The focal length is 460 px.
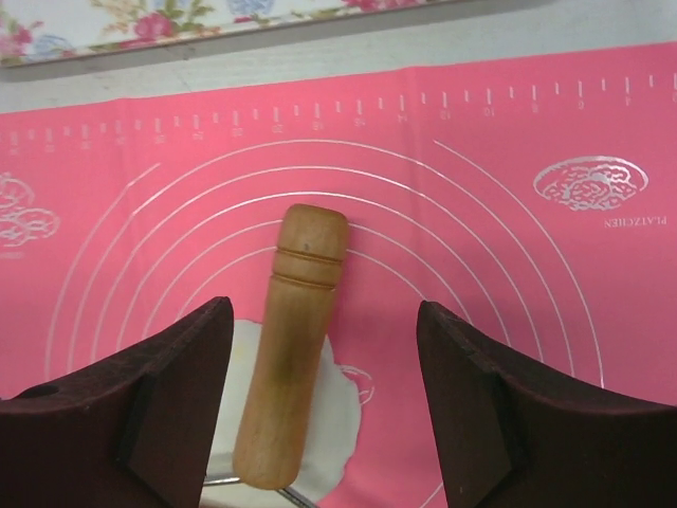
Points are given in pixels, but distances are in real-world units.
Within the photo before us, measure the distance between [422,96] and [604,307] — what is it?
12.2 centimetres

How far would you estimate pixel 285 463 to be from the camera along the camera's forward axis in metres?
0.18

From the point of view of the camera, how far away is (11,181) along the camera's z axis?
0.23 m

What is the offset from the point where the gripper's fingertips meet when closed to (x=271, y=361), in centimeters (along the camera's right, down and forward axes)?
(-2.2, 2.5, 3.4)

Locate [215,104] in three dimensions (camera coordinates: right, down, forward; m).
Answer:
(-0.058, -0.070, 0.214)

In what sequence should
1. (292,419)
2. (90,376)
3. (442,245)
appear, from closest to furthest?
1. (90,376)
2. (292,419)
3. (442,245)

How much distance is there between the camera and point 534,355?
0.20 m

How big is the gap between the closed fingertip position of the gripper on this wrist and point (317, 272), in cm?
3.2

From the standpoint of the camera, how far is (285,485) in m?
0.18

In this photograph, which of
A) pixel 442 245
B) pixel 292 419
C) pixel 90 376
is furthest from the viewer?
pixel 442 245

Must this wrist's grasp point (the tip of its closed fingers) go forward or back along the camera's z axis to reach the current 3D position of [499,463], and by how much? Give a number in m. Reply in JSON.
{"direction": "back", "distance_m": 0.071}

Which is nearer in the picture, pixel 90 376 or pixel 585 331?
pixel 90 376

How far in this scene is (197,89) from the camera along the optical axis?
0.21 metres

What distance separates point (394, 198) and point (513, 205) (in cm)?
5.2

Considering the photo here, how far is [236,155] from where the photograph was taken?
214 millimetres

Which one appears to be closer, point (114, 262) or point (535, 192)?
point (535, 192)

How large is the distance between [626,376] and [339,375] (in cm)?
12.6

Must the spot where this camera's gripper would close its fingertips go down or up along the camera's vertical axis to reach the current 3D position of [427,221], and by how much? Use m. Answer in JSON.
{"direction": "up", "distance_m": 0.032}

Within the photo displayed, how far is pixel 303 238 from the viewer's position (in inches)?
7.03

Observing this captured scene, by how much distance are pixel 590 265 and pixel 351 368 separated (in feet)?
0.38

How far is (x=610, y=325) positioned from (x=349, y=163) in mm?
135

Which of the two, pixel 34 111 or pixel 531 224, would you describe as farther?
pixel 34 111

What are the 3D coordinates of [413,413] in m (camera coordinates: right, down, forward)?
(0.034, 0.073, 0.209)

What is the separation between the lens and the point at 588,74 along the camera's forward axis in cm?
19.8

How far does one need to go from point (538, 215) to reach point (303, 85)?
12.1 centimetres

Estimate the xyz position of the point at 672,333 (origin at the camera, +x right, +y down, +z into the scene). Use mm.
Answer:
(144, 34, 197)

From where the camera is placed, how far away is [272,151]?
21.2 centimetres
